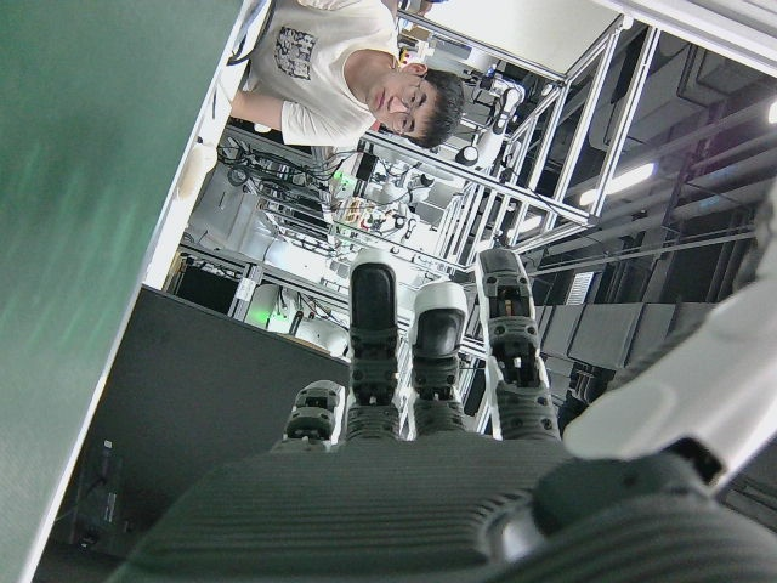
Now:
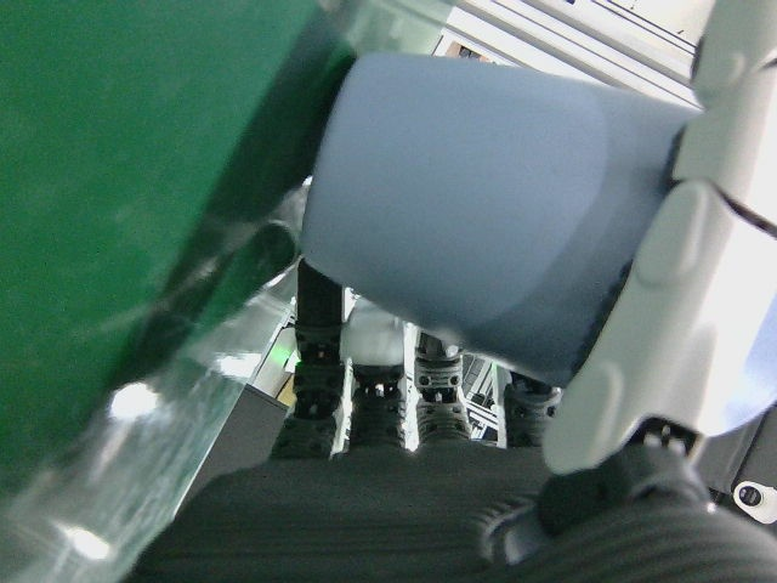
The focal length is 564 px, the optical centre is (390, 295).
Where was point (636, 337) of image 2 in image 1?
moved
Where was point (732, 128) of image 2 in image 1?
out of view
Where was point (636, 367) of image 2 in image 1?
moved
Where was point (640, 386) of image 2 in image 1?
moved
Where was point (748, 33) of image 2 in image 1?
out of view
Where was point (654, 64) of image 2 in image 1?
out of view
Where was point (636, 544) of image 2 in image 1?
on the gripper
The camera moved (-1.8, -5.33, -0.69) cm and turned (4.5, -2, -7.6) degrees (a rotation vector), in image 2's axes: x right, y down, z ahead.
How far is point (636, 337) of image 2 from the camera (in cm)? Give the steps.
Match in image 1: it moved, so can't triangulate
Depth by eye ≈ 7.5 cm
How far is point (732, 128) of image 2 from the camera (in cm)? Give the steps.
Match in image 1: out of view, so can't triangulate
Depth by eye ≈ 7.5 cm
